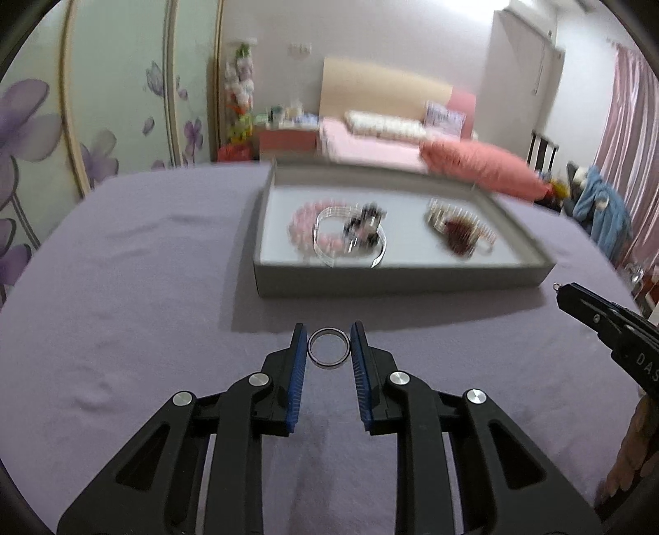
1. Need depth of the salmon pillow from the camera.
Maybe 103.7 centimetres.
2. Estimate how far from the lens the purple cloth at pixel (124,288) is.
Somewhere near 17.0 centimetres.
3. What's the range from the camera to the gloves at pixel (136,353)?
I'd need a view that shows the gloves, and this one doesn't.
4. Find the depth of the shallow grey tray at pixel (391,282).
I'd say 18.7 centimetres.
